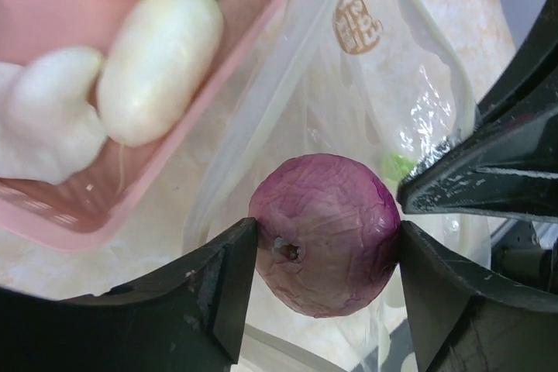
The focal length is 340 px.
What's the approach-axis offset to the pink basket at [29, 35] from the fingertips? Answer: 136 mm
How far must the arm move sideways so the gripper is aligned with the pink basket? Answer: 196 mm left
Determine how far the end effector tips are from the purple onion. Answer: 23 mm
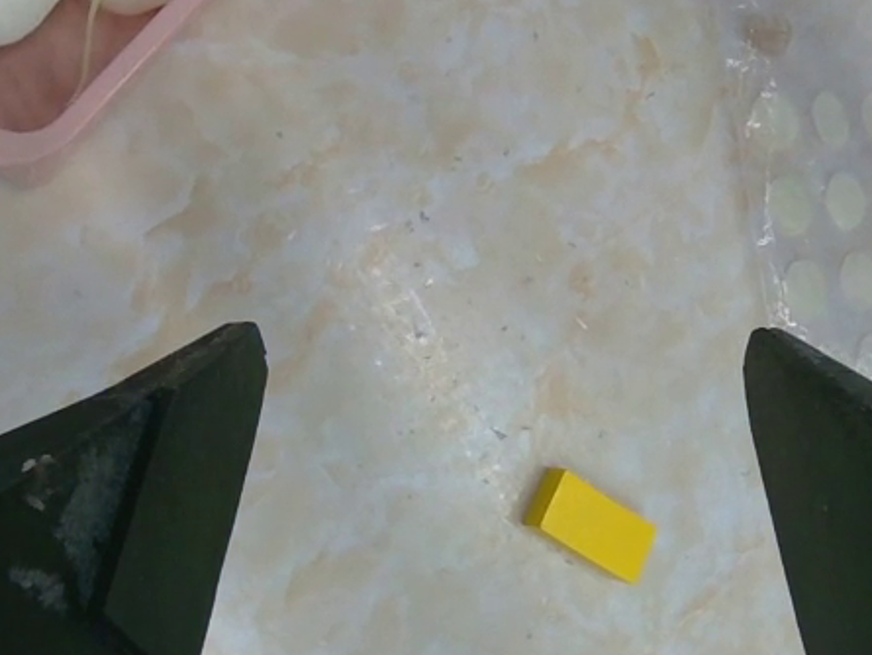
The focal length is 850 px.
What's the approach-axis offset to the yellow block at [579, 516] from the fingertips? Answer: 47 mm
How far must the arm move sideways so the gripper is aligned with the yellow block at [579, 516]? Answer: 31 mm right
